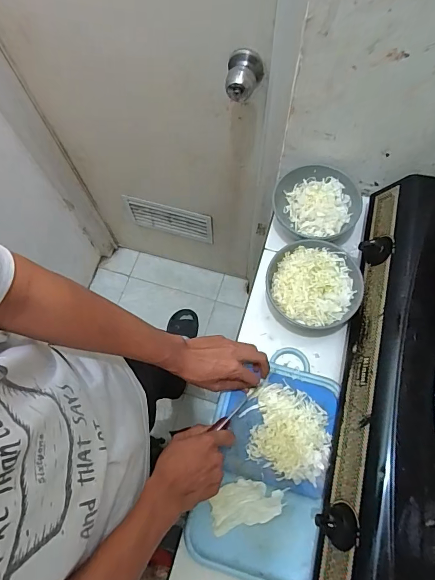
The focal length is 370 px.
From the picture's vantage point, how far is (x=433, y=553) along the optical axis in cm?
44.7

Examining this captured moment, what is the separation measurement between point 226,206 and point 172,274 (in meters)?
0.565

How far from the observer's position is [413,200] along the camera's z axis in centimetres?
61.8

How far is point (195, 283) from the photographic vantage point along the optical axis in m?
1.575

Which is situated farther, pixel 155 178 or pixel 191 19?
pixel 155 178

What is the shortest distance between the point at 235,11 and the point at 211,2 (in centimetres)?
5.5

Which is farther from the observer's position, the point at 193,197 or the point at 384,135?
the point at 193,197

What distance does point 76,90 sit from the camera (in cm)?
92.1

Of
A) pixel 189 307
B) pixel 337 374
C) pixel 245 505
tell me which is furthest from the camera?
pixel 189 307

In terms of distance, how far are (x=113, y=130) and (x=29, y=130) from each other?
22.1 centimetres

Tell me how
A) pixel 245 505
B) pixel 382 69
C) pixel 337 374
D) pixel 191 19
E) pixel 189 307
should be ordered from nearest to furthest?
pixel 382 69 → pixel 245 505 → pixel 337 374 → pixel 191 19 → pixel 189 307

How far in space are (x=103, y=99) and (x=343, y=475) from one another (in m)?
0.968

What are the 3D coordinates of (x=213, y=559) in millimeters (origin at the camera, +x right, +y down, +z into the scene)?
(-6, 396, 543)

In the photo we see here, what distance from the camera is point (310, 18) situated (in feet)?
1.568

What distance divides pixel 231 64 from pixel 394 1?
282 millimetres

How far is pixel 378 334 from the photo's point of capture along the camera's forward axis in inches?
22.18

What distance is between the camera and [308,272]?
2.098 feet

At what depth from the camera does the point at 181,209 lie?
122.0 centimetres

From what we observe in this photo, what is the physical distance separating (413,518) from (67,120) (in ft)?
3.728

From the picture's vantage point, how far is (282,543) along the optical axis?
21.60 inches

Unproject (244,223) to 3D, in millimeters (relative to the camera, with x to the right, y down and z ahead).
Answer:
(83, -201, 1119)

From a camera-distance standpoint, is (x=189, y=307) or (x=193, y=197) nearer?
(x=193, y=197)

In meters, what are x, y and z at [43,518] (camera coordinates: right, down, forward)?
(-0.148, 0.194, 0.314)
